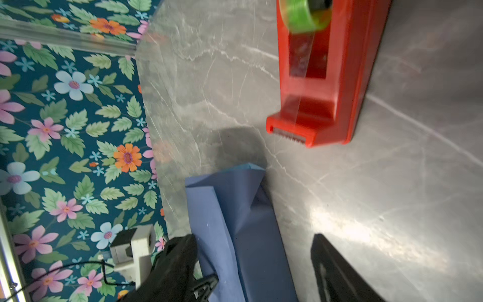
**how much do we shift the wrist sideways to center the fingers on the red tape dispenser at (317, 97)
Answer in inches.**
Roughly 1.9 in right.

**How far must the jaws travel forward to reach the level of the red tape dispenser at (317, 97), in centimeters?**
Approx. 6.4 cm.

